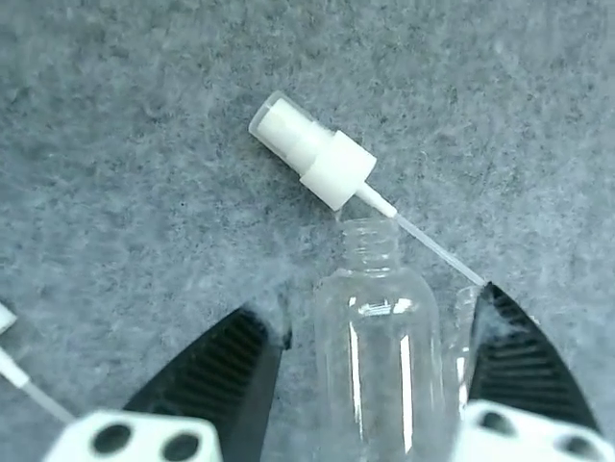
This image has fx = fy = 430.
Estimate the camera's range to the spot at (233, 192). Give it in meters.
0.161 metres.
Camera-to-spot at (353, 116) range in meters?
0.168 metres.
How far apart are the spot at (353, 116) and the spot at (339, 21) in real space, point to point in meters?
0.036 metres.
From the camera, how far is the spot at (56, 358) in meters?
0.152 metres.
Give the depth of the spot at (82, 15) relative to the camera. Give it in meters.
0.148 metres.
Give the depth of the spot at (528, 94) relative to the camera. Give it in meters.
0.183 metres.
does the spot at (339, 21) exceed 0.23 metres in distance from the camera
No.
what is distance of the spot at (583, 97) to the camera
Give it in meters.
0.189 metres.
